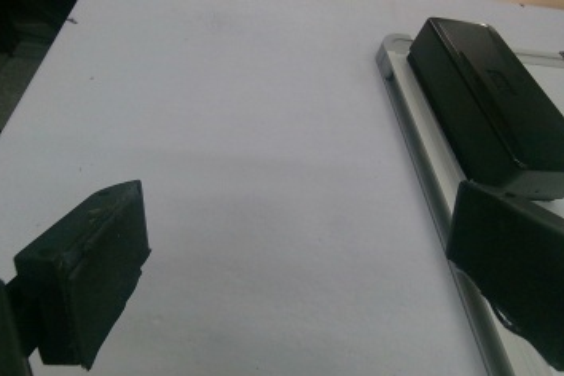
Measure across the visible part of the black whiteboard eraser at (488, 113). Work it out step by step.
Physical size ≈ 12.9 cm
Opposite edges: (422, 29), (556, 199)
Apparent size = √((556 - 422)² + (199 - 29)²) = 216 px
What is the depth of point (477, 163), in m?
0.18
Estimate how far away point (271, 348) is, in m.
0.13
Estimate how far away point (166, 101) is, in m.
0.20
